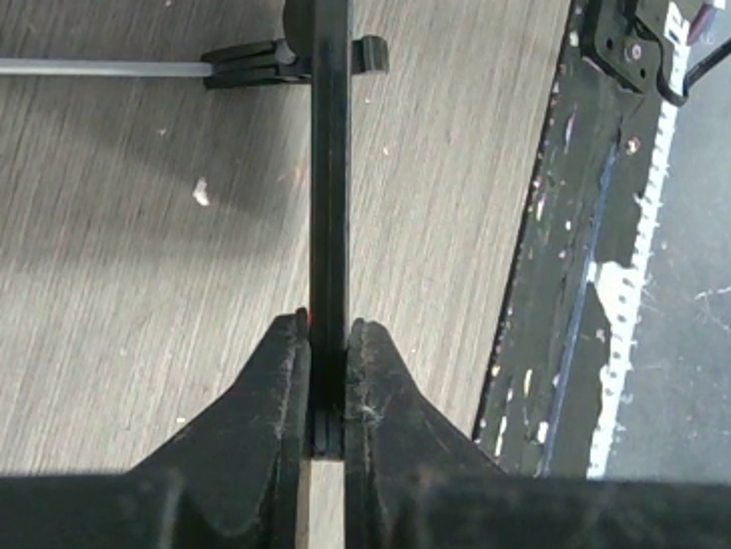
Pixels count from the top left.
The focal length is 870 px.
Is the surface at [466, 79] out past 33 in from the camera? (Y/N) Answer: N
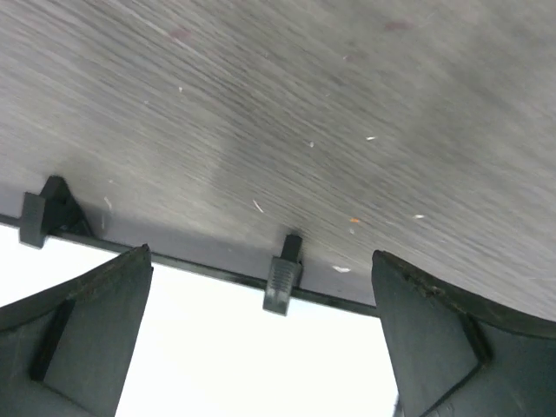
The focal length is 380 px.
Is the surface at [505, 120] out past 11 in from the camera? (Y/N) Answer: N
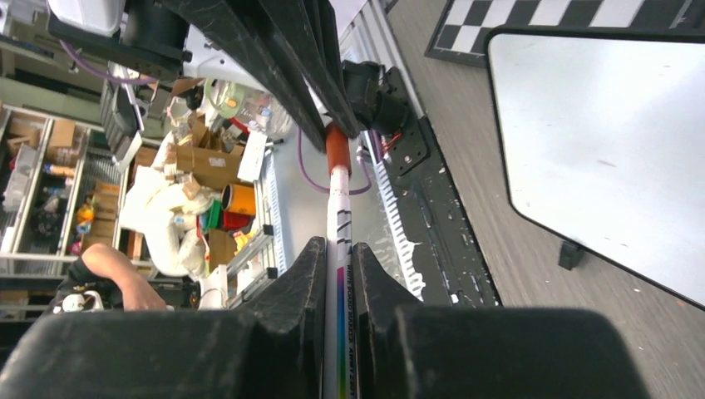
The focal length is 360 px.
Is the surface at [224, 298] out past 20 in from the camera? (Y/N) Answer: Y
